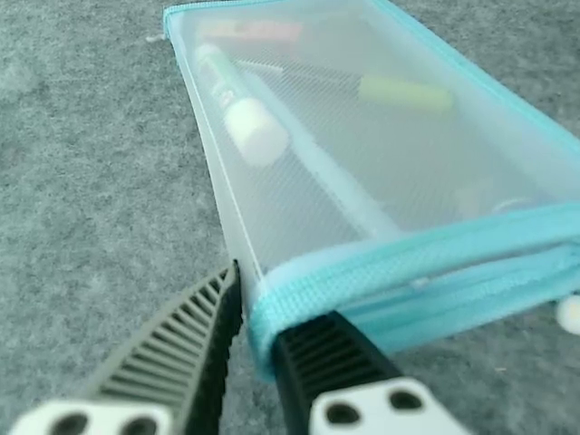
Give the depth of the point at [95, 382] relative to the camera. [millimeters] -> It's roughly 81mm from the lens.
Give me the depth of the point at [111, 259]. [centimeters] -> Roughly 17.9cm.
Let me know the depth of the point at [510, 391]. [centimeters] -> Roughly 15.2cm.
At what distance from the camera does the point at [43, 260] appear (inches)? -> Depth: 7.1in.
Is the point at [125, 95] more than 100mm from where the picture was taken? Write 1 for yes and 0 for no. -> 1
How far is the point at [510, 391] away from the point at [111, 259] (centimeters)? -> Approximately 16.8cm.
